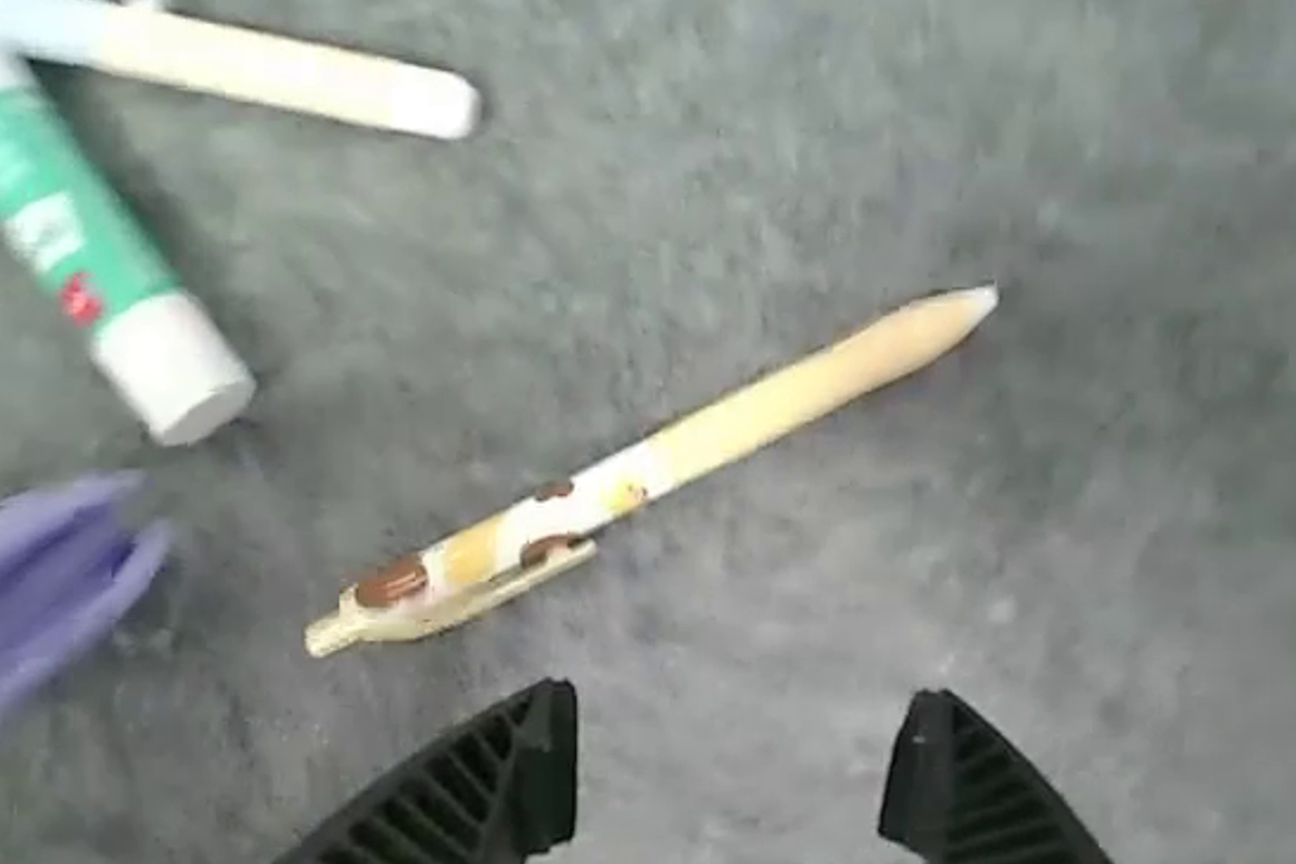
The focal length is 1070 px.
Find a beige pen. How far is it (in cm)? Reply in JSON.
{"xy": [644, 464], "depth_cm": 20.0}
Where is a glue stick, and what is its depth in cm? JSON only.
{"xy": [74, 236], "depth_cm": 20.3}
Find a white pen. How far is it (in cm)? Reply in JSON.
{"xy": [195, 46], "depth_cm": 20.6}
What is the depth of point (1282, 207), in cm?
19.1
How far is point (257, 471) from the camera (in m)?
0.210
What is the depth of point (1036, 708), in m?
0.200
